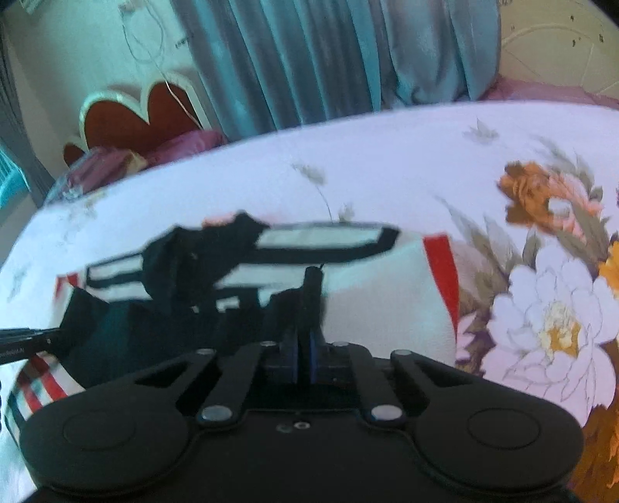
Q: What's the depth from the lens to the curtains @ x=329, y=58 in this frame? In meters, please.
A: 1.120
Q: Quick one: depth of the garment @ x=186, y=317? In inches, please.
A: 9.1
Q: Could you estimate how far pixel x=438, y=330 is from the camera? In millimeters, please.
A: 160
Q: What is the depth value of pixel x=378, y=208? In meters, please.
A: 0.264
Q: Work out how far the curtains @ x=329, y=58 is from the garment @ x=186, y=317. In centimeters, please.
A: 138.3
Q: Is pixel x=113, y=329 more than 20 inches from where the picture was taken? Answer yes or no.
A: No.
